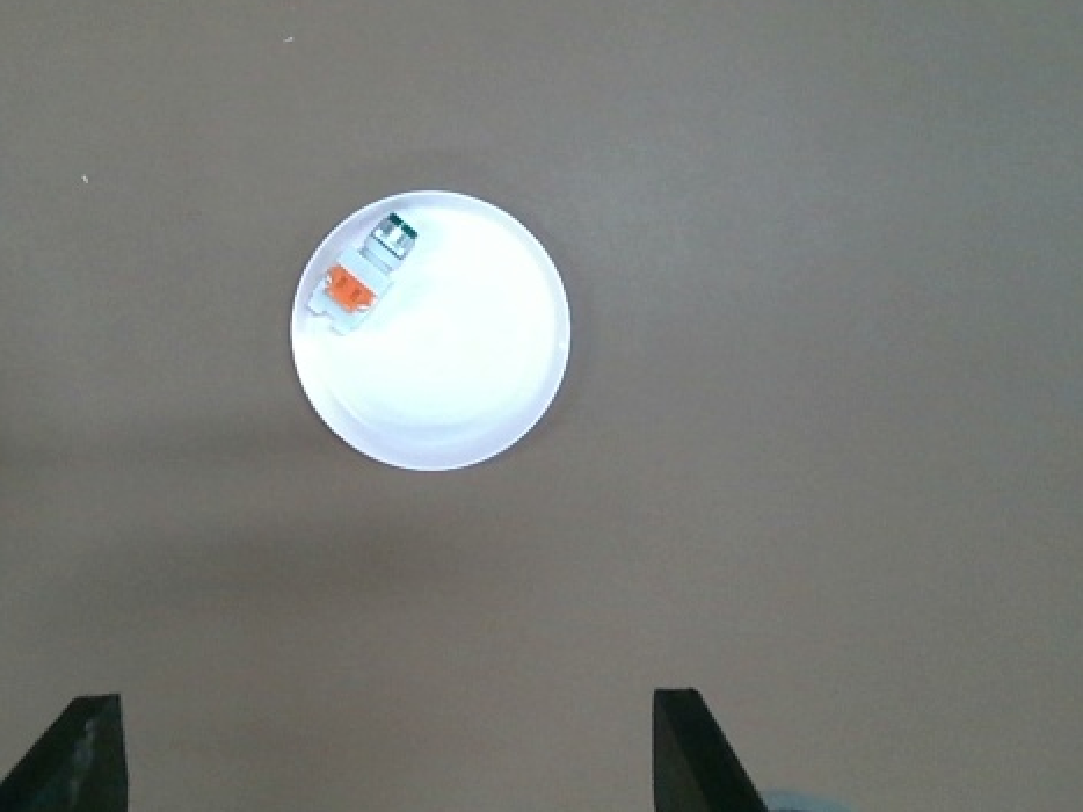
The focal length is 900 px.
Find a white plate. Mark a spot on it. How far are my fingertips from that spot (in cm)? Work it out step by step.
Where the fingertips would meet: pixel (388, 708), depth ≈ 16.4 cm
White plate: pixel (451, 367), depth ≈ 61.0 cm
Ahead = object depth − fingertip depth = 61.0 − 16.4 = 44.6 cm
Right of the fingertips ≈ 1.3 cm
Down from the fingertips ≈ -6.9 cm
Distance = √(ahead² + right² + down²) = √(44.6² + 1.3² + (-6.9)²) = 45.1 cm
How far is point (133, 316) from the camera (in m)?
0.614
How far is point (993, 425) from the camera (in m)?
0.602
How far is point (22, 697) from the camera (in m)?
0.637
